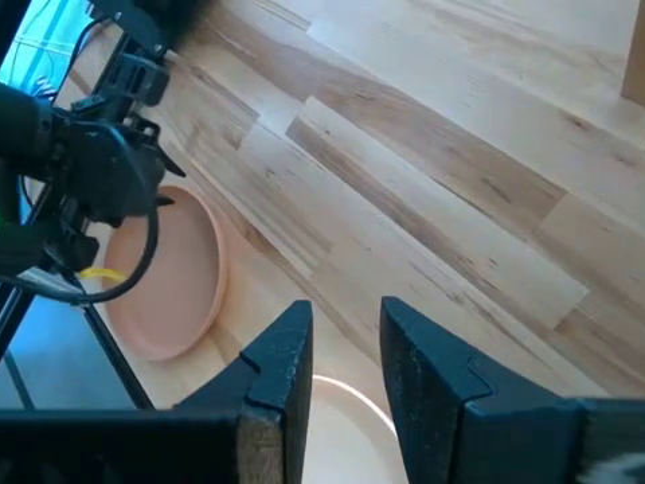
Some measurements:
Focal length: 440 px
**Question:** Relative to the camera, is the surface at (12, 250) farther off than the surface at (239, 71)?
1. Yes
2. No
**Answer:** 2

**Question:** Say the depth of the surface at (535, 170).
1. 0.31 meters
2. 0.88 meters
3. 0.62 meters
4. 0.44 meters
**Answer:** 1

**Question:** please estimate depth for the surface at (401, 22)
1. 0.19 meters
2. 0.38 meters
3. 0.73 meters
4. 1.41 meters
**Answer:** 2

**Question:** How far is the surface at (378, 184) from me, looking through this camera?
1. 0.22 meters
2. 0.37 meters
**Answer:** 2

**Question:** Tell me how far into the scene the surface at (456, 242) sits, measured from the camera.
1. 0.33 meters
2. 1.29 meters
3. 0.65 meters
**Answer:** 1

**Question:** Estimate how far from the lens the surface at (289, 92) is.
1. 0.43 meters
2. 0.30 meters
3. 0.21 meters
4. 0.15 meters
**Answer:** 1

